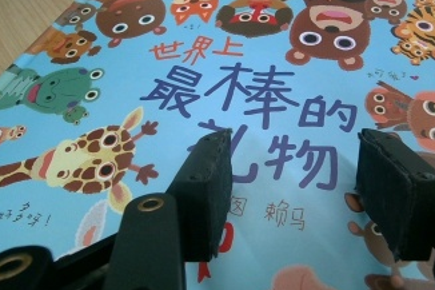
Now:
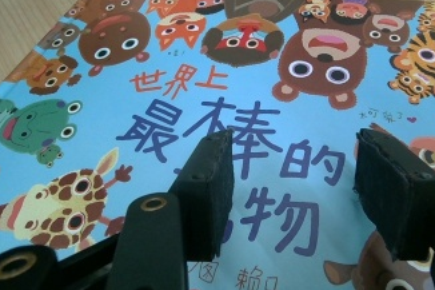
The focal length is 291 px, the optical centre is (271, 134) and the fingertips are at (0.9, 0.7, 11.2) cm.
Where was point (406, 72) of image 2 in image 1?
[406, 40]
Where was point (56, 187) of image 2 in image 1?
[85, 142]
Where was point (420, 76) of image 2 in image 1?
[420, 43]
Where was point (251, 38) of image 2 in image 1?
[262, 13]
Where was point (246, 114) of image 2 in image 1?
[262, 76]
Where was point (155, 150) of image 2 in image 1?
[178, 107]
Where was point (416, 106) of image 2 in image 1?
[418, 66]
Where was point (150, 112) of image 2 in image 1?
[171, 77]
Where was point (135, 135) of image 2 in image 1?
[158, 96]
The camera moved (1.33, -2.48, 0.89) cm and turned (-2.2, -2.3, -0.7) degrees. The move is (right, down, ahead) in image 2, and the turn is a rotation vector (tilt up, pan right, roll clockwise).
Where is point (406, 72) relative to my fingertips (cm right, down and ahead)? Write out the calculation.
Same point in image 1: (406, 40)
Lens distortion: small
Corrected for the turn = (406, 40) rotated by (2.2, 2.3, 0.7) degrees = (424, 27)
Parallax in y = 27 - 72 = -45 px
Pixels from centre = 27 - 134 = -107 px
Depth = (focal length × move down - pixels from centre × move ahead) / parallax = (291 × (-2.48) - (-107) × 0.89) / (-45) = (-721.68 - (-95.23)) / (-45) = -626.45 / (-45) = 13.9 cm
Right of the camera = (x - centre x) × depth / focal length = (406 - 271) × 13.9 / 291 = 6.4 cm
Down from the camera = (y - centre y) × depth / focal length = (72 - 134) × 13.9 / 291 = -3.0 cm
Offset = (right, down, depth) - fingertips = (6.4, -3.0, 13.9) - (0.9, 0.7, 11.2) = (5.5, -3.7, 2.7) cm
Between the fingers? no
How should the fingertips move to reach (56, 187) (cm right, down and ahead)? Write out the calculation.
Same point in image 1: (85, 142)
Lens distortion: small
Corrected for the turn = (85, 142) rotated by (2.2, 2.3, 0.7) degrees = (101, 129)
Parallax in y = 129 - 187 = -58 px
Pixels from centre = 129 - 134 = -5 px
Depth = (focal length × move down - pixels from centre × move ahead) / parallax = (291 × (-2.48) - (-5) × 0.89) / (-58) = (-721.68 - (-4.45)) / (-58) = -717.23 / (-58) = 12.4 cm
Right of the camera = (x - centre x) × depth / focal length = (56 - 271) × 12.4 / 291 = -9.2 cm
Down from the camera = (y - centre y) × depth / focal length = (187 - 134) × 12.4 / 291 = 2.3 cm
Offset = (right, down, depth) - fingertips = (-9.2, 2.3, 12.4) - (0.9, 0.7, 11.2) = (-10.1, 1.6, 1.2) cm
Between the fingers? no
